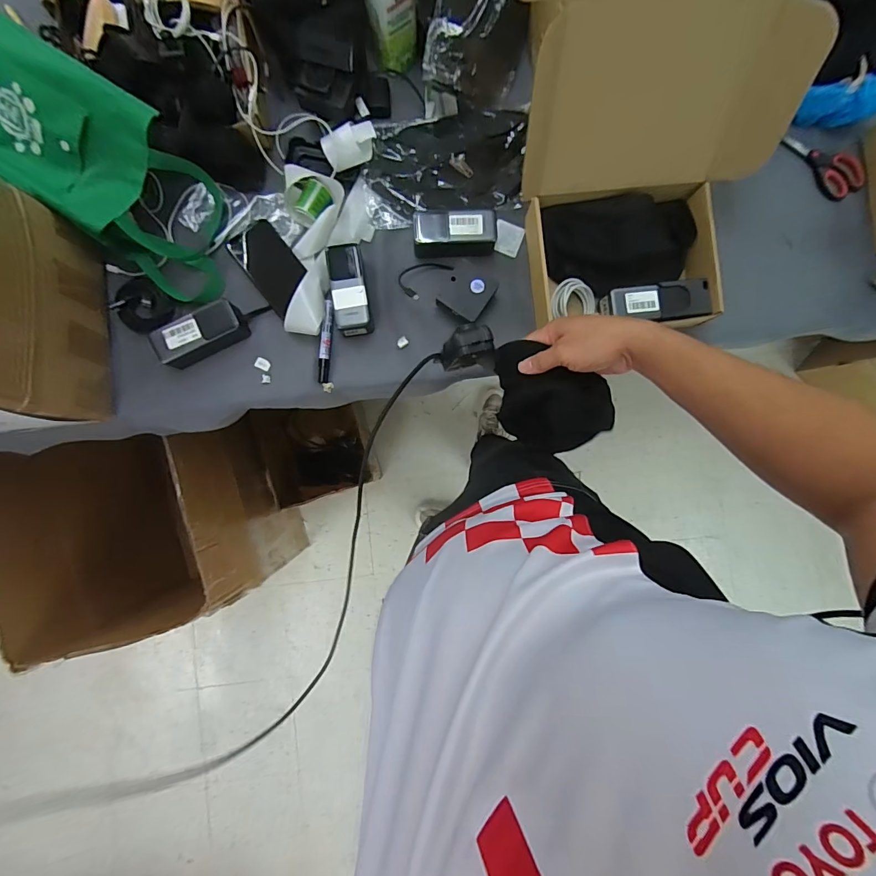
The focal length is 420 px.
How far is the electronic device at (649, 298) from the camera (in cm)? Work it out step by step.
Edge pixels: (600, 311), (710, 296)
Physical size across the line of sight: about 17.1 cm
Apparent size = sqrt((710 - 600)^2 + (311 - 296)^2) = 111 px
Distance from the camera = focal length * physical size / apparent size = 420 * 17.1 / 111 = 64.7 cm
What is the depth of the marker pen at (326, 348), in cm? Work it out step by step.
Edge pixels: (329, 298), (322, 387)
Physical size across the line of sight: about 14.3 cm
Apparent size = sqrt((329 - 322)^2 + (387 - 298)^2) = 89 px
Distance from the camera = focal length * physical size / apparent size = 420 * 14.3 / 89 = 67.5 cm
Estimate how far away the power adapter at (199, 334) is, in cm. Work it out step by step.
Edge pixels: (156, 355), (241, 314)
Physical size across the line of sight: about 14.6 cm
Apparent size = sqrt((241 - 156)^2 + (355 - 314)^2) = 94 px
Distance from the camera = focal length * physical size / apparent size = 420 * 14.6 / 94 = 65.2 cm
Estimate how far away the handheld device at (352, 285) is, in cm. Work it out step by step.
Edge pixels: (340, 245), (356, 336)
Physical size across the line of sight: about 14.3 cm
Apparent size = sqrt((356 - 340)^2 + (336 - 245)^2) = 92 px
Distance from the camera = focal length * physical size / apparent size = 420 * 14.3 / 92 = 65.3 cm
